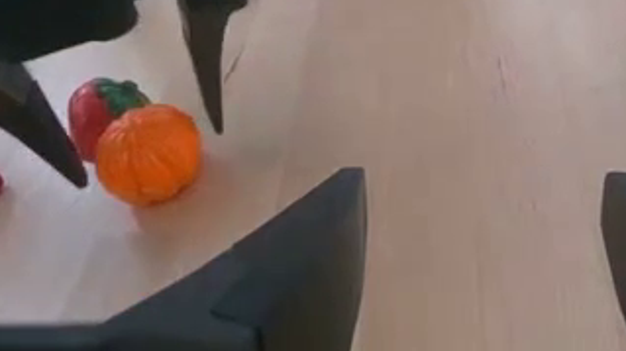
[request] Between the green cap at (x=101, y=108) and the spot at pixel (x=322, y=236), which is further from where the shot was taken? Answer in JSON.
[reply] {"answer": "green cap at (x=101, y=108)"}
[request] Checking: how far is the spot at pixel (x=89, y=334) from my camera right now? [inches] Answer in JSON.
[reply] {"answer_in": 1.5}
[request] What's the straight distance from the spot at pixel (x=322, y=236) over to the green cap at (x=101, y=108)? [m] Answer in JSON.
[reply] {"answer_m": 0.308}
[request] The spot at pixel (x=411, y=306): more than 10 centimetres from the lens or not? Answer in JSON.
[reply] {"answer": true}
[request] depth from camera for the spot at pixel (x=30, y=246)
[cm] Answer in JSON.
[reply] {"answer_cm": 36.3}
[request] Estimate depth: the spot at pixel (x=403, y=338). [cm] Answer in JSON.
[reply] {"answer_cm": 24.1}
